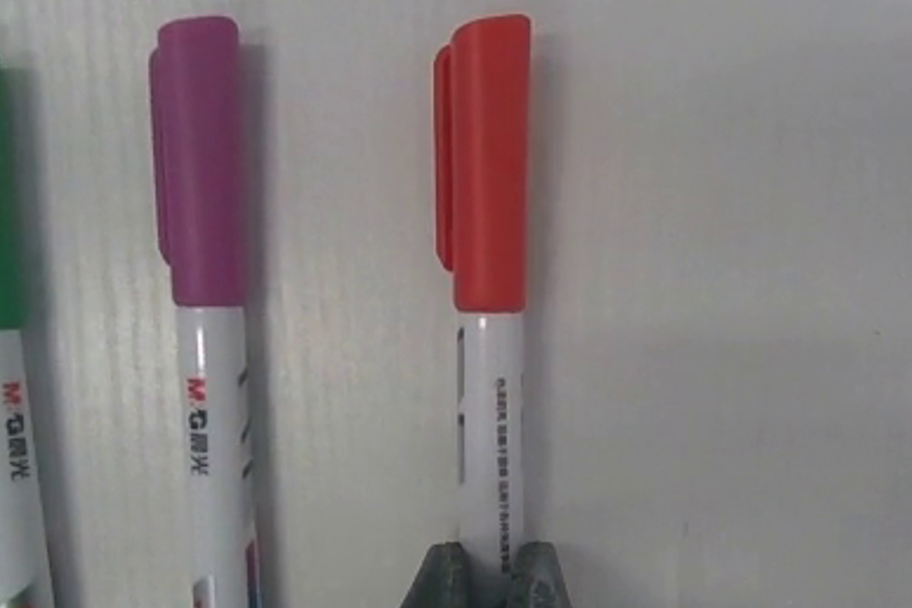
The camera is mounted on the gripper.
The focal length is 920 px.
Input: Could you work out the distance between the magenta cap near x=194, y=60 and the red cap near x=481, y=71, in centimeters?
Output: roughly 4.2cm
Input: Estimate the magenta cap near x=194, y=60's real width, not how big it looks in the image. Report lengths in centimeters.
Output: roughly 1.3cm
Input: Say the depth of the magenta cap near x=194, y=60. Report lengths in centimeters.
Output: roughly 13.2cm
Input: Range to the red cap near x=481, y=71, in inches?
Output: roughly 5.0in
